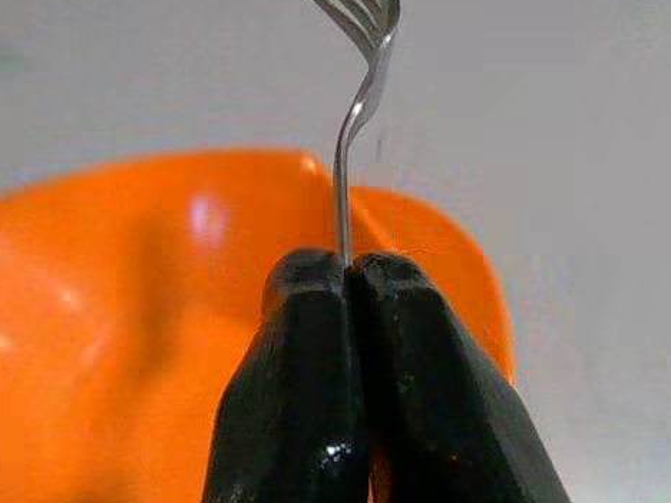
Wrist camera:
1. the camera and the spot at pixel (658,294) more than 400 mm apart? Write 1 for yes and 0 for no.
0
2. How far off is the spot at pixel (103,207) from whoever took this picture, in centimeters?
23.0
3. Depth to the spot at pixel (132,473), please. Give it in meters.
0.206
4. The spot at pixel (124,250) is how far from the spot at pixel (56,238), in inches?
1.0
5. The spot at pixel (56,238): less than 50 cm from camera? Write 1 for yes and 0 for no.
1
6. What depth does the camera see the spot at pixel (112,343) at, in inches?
9.2
